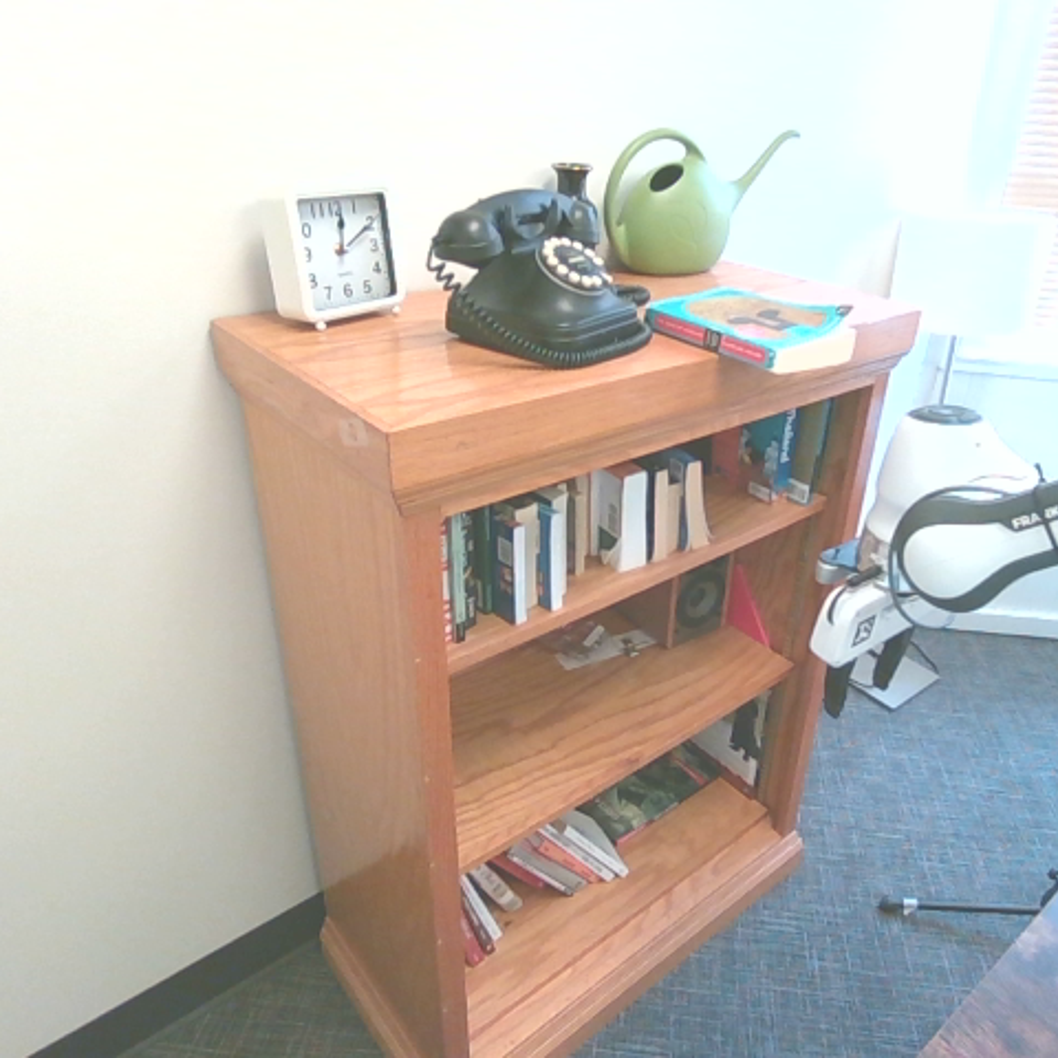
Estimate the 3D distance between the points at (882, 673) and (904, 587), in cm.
17.8
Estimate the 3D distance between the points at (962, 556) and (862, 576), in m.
0.16
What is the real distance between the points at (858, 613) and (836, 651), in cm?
4.4
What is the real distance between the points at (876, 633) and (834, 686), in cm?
7.9
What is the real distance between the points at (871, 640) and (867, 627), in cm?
2.8
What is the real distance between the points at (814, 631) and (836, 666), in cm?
6.9
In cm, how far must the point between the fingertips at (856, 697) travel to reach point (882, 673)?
4.4
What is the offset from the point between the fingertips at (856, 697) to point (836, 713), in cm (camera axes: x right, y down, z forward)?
-3.2, 1.0, -3.5
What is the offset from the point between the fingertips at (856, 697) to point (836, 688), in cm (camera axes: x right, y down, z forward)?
-3.7, -2.0, -5.3
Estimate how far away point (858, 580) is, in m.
0.85
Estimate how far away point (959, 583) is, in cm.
71.1
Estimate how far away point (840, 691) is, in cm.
93.1
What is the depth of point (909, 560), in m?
0.74
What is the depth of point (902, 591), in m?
0.86
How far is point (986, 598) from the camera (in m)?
0.71
